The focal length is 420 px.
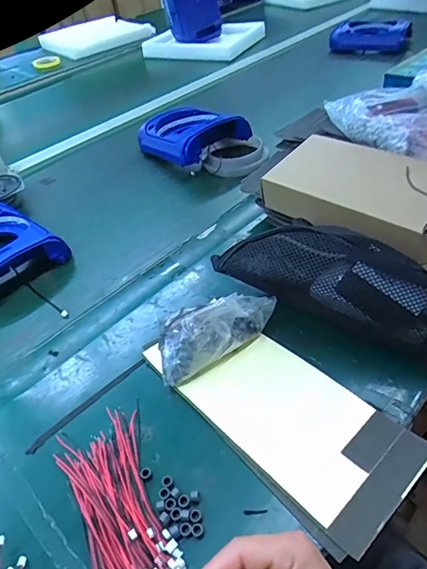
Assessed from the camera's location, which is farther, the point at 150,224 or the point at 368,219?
the point at 150,224

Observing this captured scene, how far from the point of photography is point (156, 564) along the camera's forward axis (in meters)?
0.337

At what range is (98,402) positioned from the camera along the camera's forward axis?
46.8cm

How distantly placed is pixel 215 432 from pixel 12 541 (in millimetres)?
201

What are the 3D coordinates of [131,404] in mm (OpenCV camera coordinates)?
(-90, 131, 459)

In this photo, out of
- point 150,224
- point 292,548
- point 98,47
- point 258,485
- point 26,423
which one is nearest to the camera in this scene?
point 292,548

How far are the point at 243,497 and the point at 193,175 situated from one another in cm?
59.5

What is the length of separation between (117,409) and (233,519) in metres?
0.167

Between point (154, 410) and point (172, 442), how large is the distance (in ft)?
0.140

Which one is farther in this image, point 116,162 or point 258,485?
point 116,162

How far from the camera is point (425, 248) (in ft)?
1.529

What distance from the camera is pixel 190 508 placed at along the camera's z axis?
0.368 meters

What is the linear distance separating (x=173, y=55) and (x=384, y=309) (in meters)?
1.191

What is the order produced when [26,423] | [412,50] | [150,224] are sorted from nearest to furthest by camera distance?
[26,423] → [150,224] → [412,50]

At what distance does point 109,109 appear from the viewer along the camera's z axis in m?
1.502

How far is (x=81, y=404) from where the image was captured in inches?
18.47

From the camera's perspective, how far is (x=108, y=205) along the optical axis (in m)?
0.817

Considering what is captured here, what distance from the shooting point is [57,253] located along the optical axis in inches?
25.57

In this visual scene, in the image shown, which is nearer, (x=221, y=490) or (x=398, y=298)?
(x=221, y=490)

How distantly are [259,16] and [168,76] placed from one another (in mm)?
502

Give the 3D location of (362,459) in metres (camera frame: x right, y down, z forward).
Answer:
(0.133, 0.157, 0.375)

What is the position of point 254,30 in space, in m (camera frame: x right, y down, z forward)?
(0.123, -0.758, 1.250)

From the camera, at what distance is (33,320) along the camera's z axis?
58.4cm
